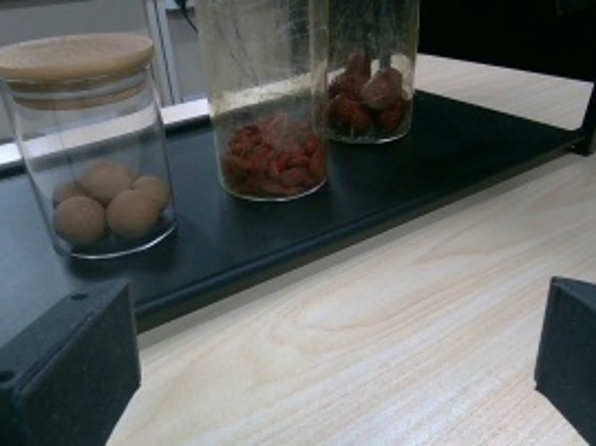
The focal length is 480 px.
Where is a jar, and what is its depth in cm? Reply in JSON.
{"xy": [76, 82], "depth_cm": 18.1}
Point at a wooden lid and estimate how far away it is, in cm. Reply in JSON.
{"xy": [58, 60], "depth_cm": 18.4}
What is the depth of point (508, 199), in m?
0.275
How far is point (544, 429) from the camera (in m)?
0.150
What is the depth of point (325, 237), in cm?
22.5
